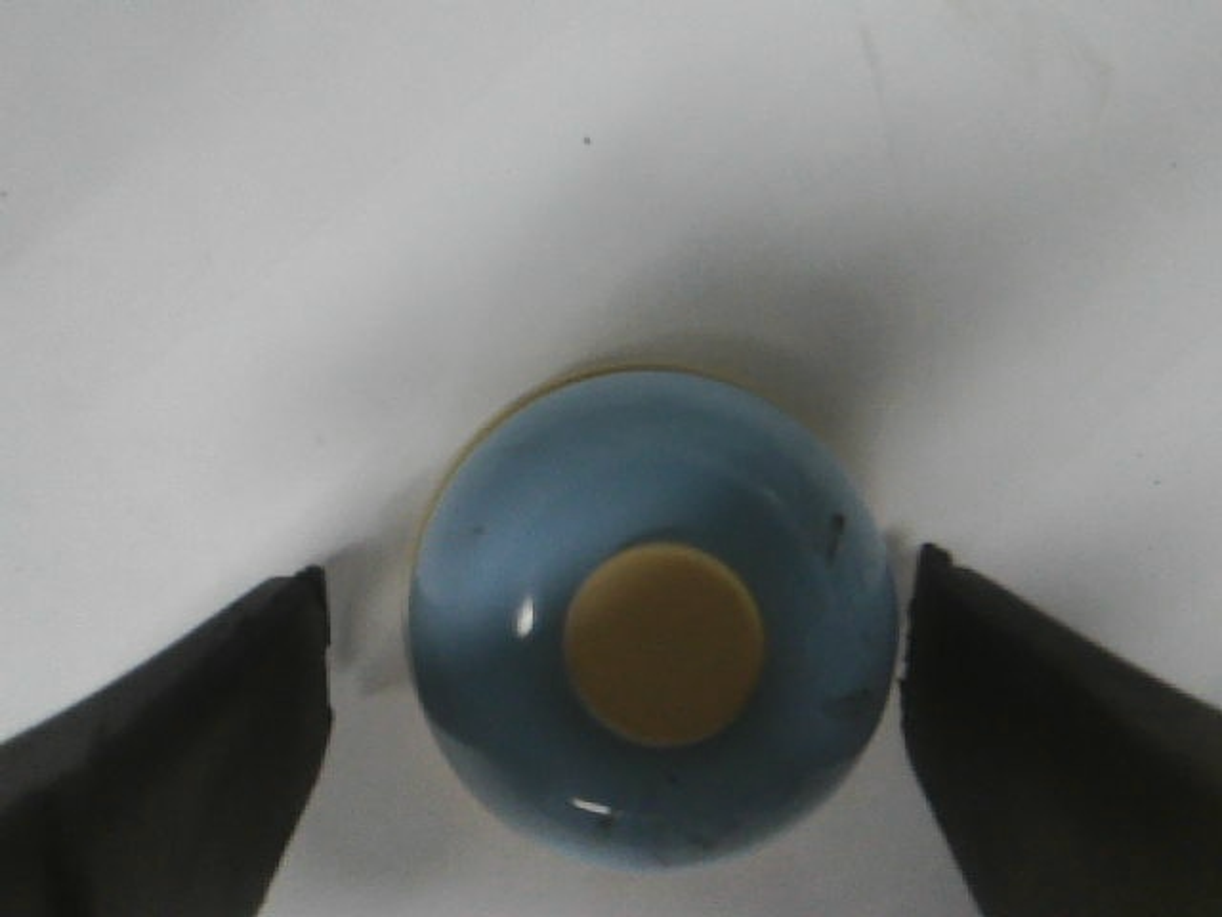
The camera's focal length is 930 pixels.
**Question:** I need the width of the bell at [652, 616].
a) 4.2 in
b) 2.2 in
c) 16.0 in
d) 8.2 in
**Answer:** b

